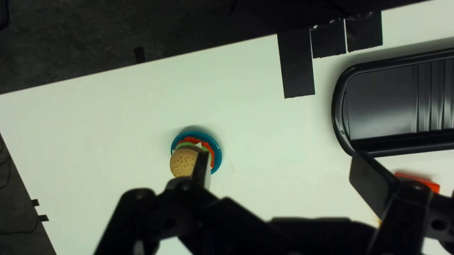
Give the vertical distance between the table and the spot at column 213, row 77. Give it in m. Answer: 0.000 meters
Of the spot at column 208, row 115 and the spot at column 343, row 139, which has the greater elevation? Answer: The spot at column 343, row 139
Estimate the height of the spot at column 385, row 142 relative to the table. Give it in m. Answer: 0.017 meters
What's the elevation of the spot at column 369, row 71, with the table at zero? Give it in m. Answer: 0.026 meters
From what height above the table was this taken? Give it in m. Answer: 0.446 meters
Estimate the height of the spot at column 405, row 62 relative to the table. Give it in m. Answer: 0.028 meters
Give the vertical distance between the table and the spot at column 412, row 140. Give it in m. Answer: 0.018 meters
